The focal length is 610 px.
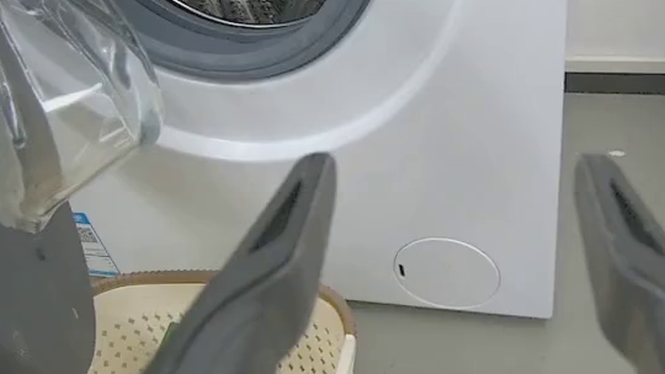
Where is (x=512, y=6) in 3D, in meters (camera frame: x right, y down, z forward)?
(0.131, -0.133, 0.422)

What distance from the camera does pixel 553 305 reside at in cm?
68.0

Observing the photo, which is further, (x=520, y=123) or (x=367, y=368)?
(x=367, y=368)

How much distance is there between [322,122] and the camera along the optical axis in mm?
573

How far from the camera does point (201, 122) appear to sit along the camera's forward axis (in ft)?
2.047

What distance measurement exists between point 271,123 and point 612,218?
522 millimetres

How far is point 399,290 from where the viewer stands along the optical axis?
67.8 centimetres

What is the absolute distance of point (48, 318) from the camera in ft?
1.006

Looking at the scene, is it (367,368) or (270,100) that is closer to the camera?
(270,100)

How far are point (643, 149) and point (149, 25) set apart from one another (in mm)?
695

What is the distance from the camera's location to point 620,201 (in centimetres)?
9.1

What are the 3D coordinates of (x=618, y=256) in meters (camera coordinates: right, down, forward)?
(0.040, 0.010, 0.081)

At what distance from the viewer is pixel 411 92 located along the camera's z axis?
504mm

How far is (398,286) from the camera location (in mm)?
673

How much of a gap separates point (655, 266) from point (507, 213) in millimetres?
495

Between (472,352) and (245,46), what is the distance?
39.8 cm

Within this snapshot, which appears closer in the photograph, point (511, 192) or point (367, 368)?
point (511, 192)
